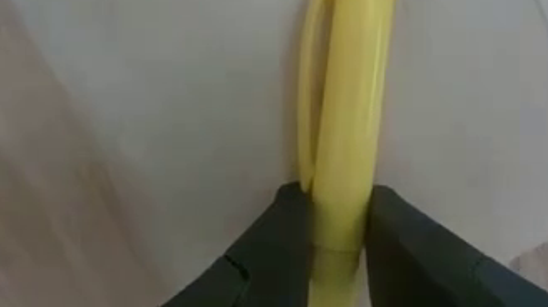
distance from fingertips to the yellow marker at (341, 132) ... 2.1 centimetres
